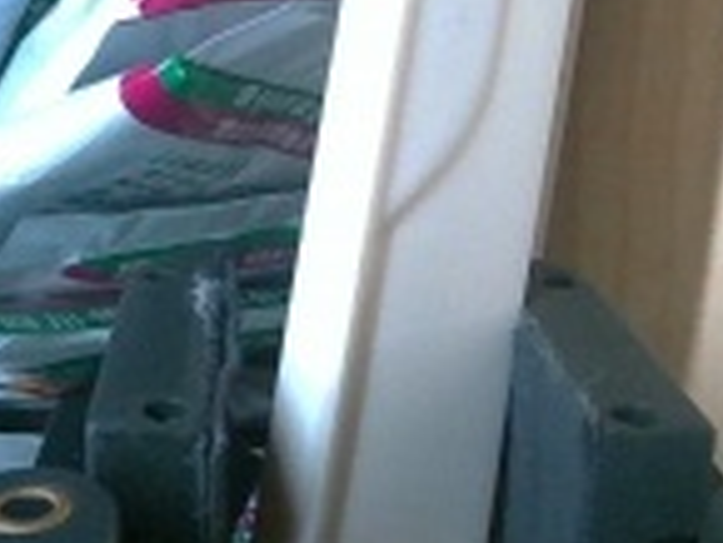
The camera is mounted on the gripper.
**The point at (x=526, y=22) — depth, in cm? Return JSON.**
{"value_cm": 9.5}

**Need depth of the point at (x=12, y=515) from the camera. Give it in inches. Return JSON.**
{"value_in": 2.8}

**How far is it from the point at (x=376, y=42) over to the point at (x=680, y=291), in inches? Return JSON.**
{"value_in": 2.3}

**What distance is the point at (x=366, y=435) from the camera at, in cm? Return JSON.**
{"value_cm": 8.8}

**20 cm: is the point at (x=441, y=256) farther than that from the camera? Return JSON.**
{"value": false}

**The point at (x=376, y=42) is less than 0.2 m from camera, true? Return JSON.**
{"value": true}

